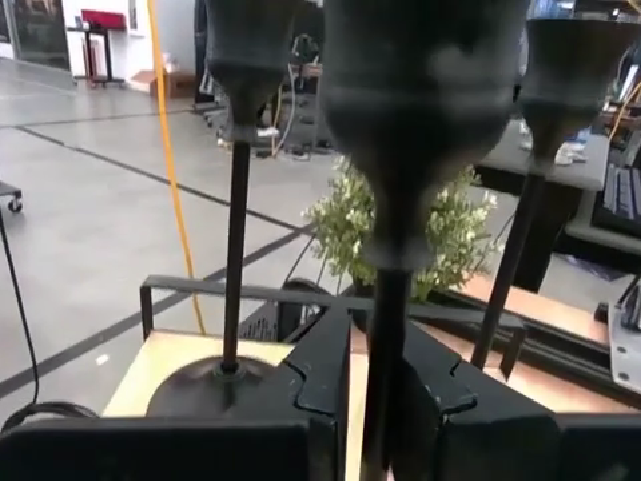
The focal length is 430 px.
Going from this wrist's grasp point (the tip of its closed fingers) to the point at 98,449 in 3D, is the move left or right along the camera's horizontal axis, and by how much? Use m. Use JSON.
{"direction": "left", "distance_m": 0.027}

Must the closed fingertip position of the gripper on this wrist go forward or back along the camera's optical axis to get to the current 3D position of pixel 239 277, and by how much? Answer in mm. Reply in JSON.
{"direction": "forward", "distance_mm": 43}

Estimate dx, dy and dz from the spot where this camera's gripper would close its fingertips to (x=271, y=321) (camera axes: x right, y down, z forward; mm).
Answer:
(-66, 76, 404)

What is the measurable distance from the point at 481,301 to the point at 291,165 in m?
3.81

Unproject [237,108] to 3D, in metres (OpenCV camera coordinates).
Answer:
(-0.024, -0.038, 0.126)

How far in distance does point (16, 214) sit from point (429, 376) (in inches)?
124.70

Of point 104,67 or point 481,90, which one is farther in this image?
point 104,67

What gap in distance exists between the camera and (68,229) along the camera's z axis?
99.65 inches

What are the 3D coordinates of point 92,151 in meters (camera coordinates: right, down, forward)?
(-2.025, -0.789, 3.792)

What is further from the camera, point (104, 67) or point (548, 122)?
point (104, 67)

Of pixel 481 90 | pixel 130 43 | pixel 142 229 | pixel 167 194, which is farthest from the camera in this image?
pixel 130 43

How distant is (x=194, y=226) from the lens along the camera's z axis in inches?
110.16

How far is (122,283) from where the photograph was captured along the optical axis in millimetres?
2099

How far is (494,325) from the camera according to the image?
16.9 cm

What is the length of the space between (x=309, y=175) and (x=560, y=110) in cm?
391.0

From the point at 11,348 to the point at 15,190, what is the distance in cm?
142.4

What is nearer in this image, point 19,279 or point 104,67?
point 19,279

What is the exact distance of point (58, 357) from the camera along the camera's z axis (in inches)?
63.12

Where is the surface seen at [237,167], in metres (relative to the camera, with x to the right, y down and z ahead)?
(-0.026, -0.023, 0.136)

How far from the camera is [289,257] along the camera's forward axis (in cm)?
253.6

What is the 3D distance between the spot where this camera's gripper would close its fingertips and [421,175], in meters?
0.05

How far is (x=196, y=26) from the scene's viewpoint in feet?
17.45

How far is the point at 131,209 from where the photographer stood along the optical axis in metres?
2.90

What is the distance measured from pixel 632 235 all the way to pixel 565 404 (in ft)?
1.34

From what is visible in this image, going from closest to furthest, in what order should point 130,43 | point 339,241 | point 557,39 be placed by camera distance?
point 557,39 → point 339,241 → point 130,43

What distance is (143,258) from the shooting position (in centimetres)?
235.0

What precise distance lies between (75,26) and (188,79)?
5.126ft
